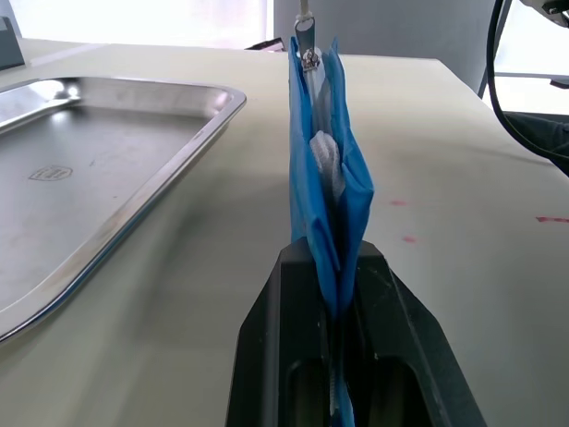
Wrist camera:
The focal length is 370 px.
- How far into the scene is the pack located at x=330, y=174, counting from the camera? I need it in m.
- ~0.083 metres.
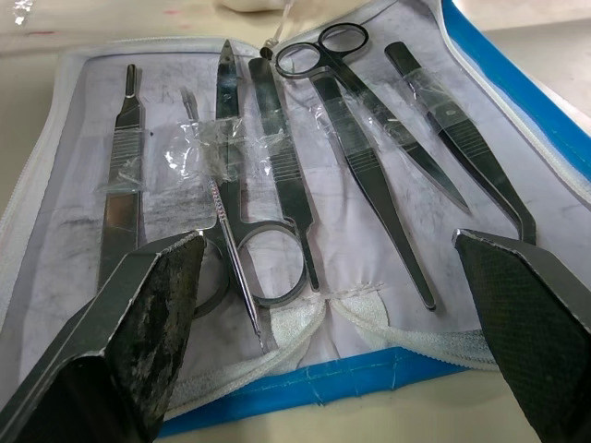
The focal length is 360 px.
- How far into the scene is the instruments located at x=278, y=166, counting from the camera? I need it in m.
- ~0.127 metres.
